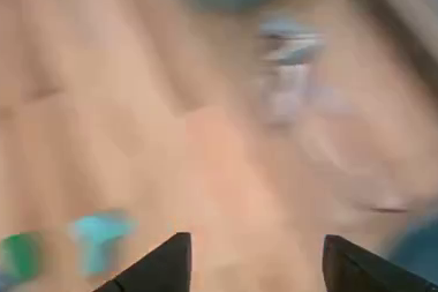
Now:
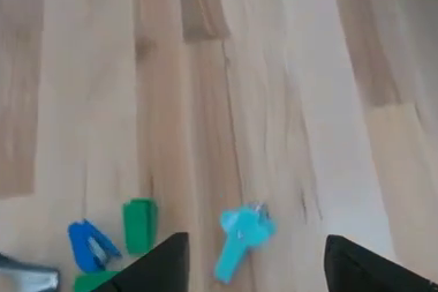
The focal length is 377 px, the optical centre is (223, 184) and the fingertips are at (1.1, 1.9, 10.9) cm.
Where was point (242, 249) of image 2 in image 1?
[99, 247]
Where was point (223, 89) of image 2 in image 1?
[69, 131]
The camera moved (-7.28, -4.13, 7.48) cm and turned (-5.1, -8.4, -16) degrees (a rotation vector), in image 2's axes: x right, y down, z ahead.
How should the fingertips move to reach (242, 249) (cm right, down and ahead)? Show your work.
In image 1: (99, 247)
Lens distortion: small
Corrected for the turn = (99, 247) rotated by (5.1, 8.4, 16) degrees = (151, 184)
Shift in x = 151 − 242 = -91 px
Pixels from centre = 151 − 223 = -72 px
Depth = (focal length × move right − pixels from centre × move ahead) ÷ shift = (377 × (-7.28) − (-72) × 7.48) ÷ (-91) = (-2744.56 − (-538.56)) ÷ (-91) = -2206 ÷ (-91) = 24.2 cm
Right of the camera = (x − centre x) × depth ÷ focal length = (242 − 223) × 24.2 ÷ 377 = 1.2 cm
Down from the camera = (y − centre y) × depth ÷ focal length = (249 − 184) × 24.2 ÷ 377 = 4.2 cm
Offset = (right, down, depth) − fingertips = (1.2, 4.2, 24.2) − (1.1, 1.9, 10.9) = (0.1, 2.3, 13.3) cm
Between the fingers? no
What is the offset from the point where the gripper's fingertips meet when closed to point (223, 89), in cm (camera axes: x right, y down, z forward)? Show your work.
In image 1: (69, 131)
Lens distortion: small
Corrected for the turn = (69, 131) rotated by (5.1, 8.4, 16) degrees = (151, 68)
Shift in x = 151 − 223 = -72 px
Pixels from centre = 151 − 223 = -72 px
Depth = (focal length × move right − pixels from centre × move ahead) ÷ shift = (377 × (-7.28) − (-72) × 7.48) ÷ (-72) = (-2744.56 − (-538.56)) ÷ (-72) = -2206 ÷ (-72) = 30.6 cm
Right of the camera = (x − centre x) × depth ÷ focal length = (223 − 223) × 30.6 ÷ 377 = 0.0 cm
Down from the camera = (y − centre y) × depth ÷ focal length = (89 − 184) × 30.6 ÷ 377 = -7.7 cm
Offset = (right, down, depth) − fingertips = (0.0, -7.7, 30.6) − (1.1, 1.9, 10.9) = (-1.1, -9.6, 19.7) cm
Between the fingers? no
